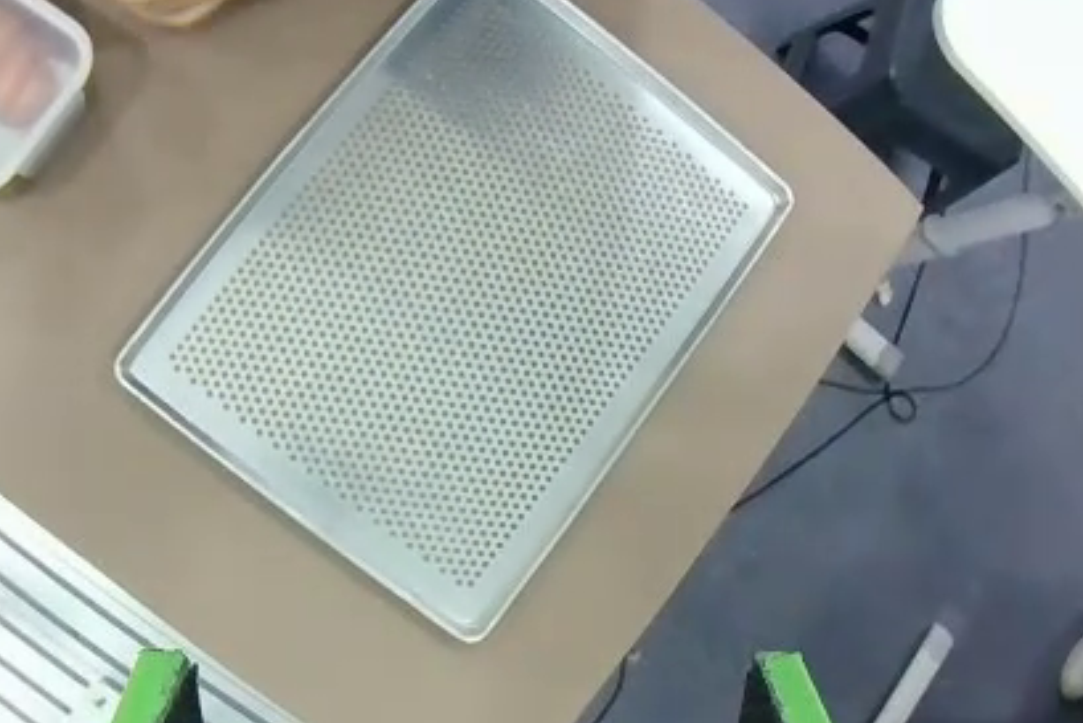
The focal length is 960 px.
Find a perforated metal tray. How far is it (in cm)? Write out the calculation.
Pixel: (427, 332)
Edges: (286, 147), (639, 423)
Size in pixels = √((639 - 286)² + (423 - 147)²) = 448 px
Real size ≈ 30.8 cm
Depth = focal length × real size / size in pixels = 960 × 30.8 / 448 = 66.0 cm
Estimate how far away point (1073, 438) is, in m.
1.75
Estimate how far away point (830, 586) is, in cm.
165.3
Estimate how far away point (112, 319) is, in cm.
61.2
